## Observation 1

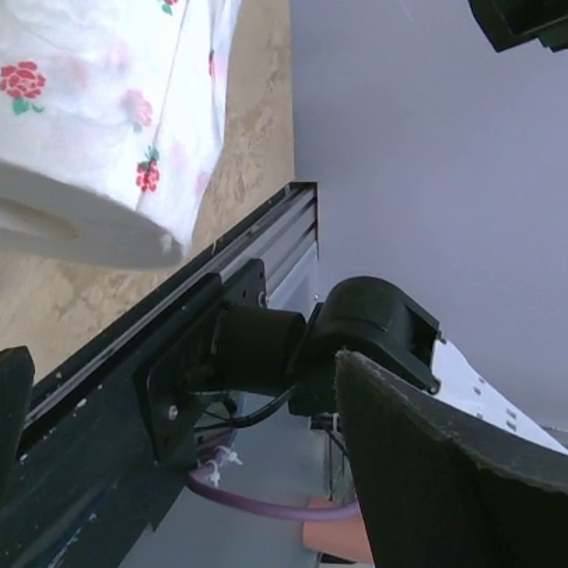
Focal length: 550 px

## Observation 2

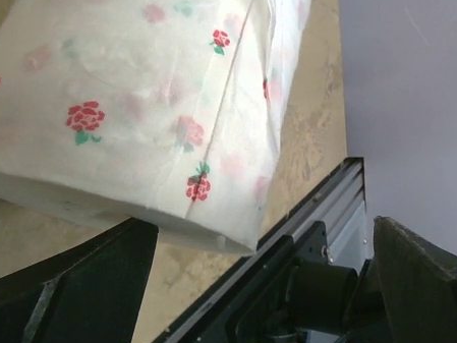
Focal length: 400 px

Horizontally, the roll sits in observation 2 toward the left.
